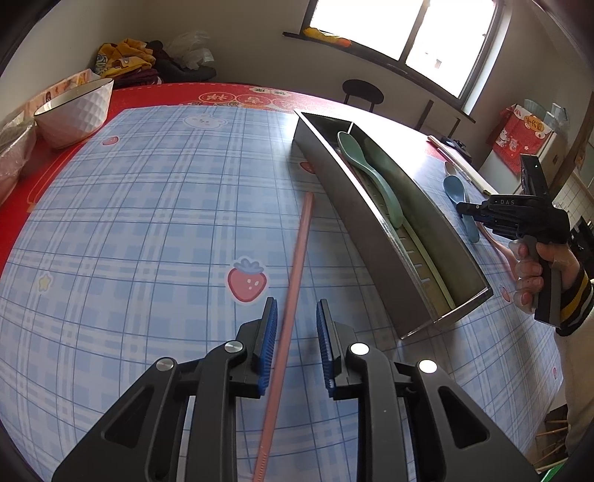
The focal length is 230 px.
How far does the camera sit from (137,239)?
135 mm

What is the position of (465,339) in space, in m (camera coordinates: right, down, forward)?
(0.150, 0.082, 0.148)

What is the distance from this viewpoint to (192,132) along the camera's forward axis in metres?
0.243

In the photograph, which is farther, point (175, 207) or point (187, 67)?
point (187, 67)

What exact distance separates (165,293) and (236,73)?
125.2cm

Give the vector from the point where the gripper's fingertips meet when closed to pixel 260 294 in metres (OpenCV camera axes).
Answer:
(-0.021, -0.005, 0.006)

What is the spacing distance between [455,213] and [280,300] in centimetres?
31.2

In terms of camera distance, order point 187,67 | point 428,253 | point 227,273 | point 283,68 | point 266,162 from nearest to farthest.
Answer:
point 227,273
point 428,253
point 266,162
point 187,67
point 283,68

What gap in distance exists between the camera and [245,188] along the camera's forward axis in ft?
0.643

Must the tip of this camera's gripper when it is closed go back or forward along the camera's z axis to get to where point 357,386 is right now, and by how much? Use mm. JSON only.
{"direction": "back", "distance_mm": 66}

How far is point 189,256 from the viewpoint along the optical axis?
0.457 ft

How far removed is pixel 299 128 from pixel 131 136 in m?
0.222

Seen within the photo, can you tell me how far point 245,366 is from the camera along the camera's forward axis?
0.069 m

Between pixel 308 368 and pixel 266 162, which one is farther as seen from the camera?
pixel 266 162

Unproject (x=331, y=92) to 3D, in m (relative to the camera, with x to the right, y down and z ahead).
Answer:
(0.209, -0.880, 1.079)

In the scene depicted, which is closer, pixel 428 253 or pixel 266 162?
pixel 428 253

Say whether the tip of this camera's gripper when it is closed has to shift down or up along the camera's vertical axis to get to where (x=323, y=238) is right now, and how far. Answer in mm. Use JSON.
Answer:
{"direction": "up", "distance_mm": 41}

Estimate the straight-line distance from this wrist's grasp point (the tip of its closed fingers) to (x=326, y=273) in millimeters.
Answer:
39

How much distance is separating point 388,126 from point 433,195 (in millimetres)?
309

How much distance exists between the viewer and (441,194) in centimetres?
31.6

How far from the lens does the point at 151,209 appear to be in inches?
6.08

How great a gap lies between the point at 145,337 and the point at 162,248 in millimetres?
62

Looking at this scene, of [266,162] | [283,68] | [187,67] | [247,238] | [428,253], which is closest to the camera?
[247,238]

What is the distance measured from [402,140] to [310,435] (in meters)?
0.552

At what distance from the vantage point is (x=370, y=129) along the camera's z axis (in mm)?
425

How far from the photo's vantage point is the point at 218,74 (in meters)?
0.900

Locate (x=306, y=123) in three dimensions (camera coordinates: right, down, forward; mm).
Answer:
(13, -141, 234)
